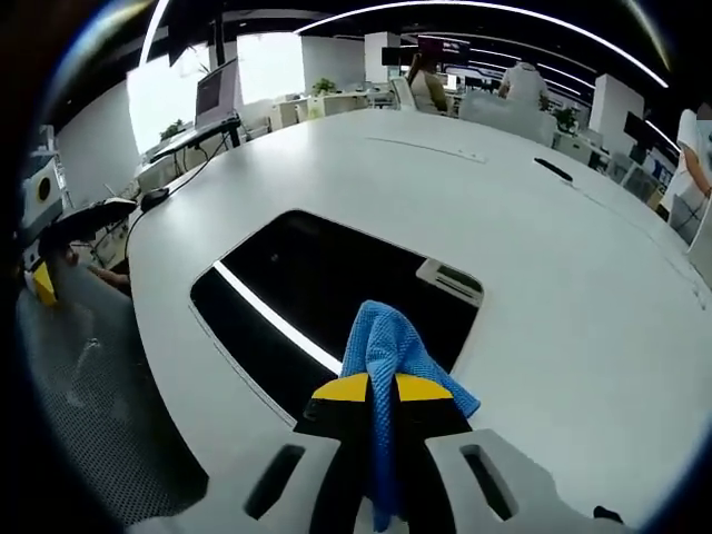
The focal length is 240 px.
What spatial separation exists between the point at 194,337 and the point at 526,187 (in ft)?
1.641

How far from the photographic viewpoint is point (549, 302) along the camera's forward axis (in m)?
0.160

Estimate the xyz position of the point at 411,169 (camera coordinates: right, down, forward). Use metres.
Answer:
(0.070, -0.163, 0.354)

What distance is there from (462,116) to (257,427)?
4.074 ft

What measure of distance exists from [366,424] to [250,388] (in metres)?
0.093

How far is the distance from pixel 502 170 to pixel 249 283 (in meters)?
0.459

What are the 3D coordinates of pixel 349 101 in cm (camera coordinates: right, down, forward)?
(-32.1, -300.7, 341.5)

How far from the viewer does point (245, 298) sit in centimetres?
17.3

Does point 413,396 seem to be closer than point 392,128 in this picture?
Yes

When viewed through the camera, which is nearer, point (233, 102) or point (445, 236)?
point (445, 236)

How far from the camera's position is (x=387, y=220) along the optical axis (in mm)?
246

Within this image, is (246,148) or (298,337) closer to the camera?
(298,337)

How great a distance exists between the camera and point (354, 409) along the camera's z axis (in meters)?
0.076

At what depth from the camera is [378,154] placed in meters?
0.416

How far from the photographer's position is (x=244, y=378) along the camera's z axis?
0.129m

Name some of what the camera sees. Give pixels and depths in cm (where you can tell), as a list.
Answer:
- cloth (384, 350): 11.3 cm
- table (579, 289)
- mirror (300, 289)

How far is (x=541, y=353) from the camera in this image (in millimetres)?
129

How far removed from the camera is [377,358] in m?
0.112
